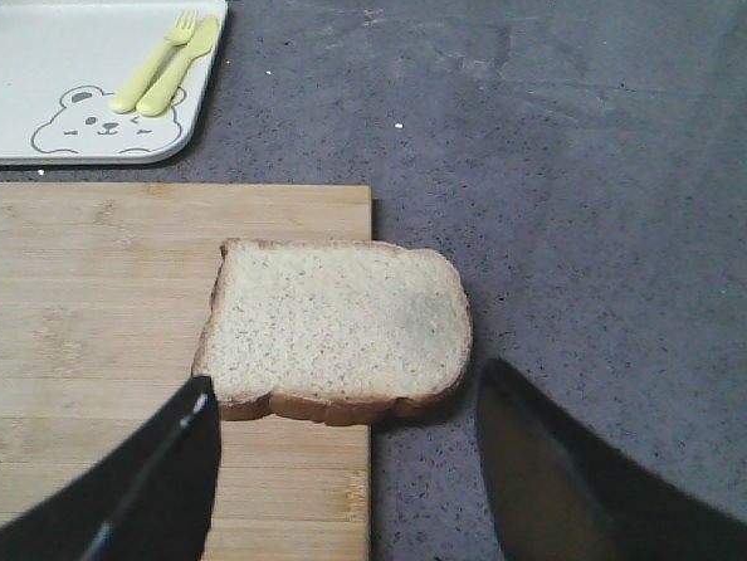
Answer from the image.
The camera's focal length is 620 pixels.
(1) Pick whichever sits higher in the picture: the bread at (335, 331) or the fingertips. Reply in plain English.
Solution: The bread at (335, 331) is higher in the picture.
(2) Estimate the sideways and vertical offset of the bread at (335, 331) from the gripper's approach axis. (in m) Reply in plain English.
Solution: The alignment correction needed for the bread at (335, 331) in the gripper's frame is 0.007 m left and 0.081 m down.
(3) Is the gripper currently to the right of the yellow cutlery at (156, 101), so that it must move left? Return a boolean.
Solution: true
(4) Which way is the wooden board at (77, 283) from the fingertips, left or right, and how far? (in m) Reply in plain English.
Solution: To be in line with the wooden board at (77, 283), the fingertips should slide 0.158 m left.
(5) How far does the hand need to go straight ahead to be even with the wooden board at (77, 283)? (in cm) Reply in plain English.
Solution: The forward offset of the wooden board at (77, 283) from the gripper's fingertips along the gripper's axis is 23.3 cm.
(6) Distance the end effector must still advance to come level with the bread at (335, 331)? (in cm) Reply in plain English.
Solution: The forward distance from the fingertips along the approach axis to the bread at (335, 331) is 18.2 cm.
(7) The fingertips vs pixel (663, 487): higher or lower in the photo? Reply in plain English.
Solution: In the photo, the fingertips appear higher than pixel (663, 487).
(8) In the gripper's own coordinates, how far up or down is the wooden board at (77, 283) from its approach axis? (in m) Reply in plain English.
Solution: The up/down move of the end effector in its own frame that lines it up with the wooden board at (77, 283) is 0.078 m down.
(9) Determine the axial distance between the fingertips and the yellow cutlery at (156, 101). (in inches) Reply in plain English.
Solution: The remaining forward travel before the fingers are even with the yellow cutlery at (156, 101) is 16.1 in.
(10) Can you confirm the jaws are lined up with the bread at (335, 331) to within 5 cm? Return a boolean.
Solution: false
